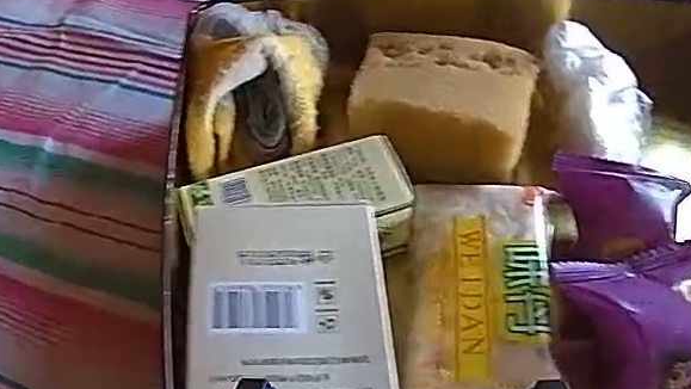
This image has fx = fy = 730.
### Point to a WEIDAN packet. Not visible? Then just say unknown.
(477, 312)

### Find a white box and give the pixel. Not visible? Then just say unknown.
(290, 360)

